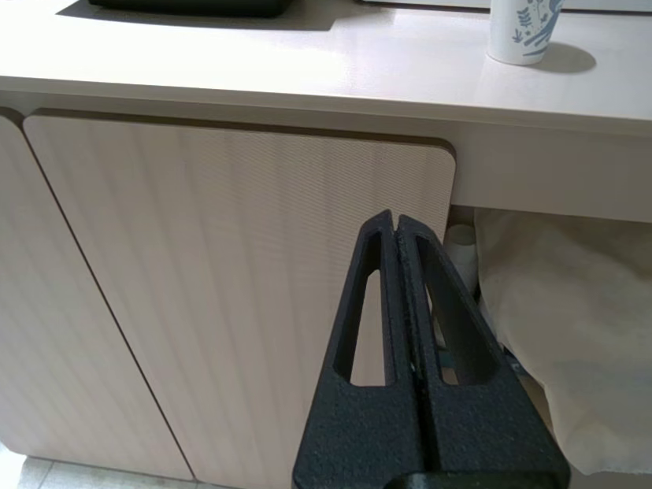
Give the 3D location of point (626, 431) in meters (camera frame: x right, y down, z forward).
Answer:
(0.427, 0.265, 0.702)

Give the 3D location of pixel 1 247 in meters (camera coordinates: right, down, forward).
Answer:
(-0.382, 0.004, 0.625)

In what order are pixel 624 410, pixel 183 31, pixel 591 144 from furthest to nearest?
pixel 624 410, pixel 183 31, pixel 591 144

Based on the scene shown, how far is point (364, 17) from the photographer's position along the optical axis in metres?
0.552

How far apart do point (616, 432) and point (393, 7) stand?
2.108 feet

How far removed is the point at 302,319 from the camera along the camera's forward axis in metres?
0.616

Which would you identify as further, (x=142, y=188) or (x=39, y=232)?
(x=39, y=232)

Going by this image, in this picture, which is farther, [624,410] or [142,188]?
[624,410]

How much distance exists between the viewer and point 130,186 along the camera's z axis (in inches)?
20.39

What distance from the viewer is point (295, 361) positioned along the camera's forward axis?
2.231 feet

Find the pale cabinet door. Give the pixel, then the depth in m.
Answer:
[240, 277], 0.583 m

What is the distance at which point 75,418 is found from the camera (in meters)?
0.928

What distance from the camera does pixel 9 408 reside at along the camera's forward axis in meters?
0.950

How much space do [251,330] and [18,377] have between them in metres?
0.471

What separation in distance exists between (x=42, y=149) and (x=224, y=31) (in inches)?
8.34

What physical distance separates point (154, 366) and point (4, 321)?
21.7cm

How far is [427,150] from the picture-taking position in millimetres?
430

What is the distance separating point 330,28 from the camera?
530 mm
